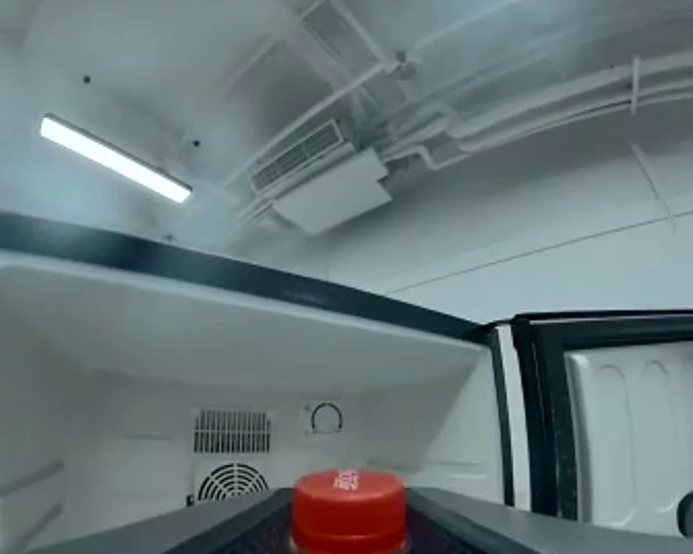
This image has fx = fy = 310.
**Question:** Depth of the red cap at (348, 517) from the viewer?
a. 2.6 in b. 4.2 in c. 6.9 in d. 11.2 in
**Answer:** a.

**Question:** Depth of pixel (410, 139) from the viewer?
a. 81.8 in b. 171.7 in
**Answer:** a.

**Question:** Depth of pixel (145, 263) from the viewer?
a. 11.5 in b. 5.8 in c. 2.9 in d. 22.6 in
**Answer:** b.

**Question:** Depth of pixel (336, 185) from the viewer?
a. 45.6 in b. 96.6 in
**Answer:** b.

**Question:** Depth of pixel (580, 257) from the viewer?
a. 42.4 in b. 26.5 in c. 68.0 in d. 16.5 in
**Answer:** c.

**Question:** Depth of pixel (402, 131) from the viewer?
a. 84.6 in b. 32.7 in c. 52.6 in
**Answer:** a.

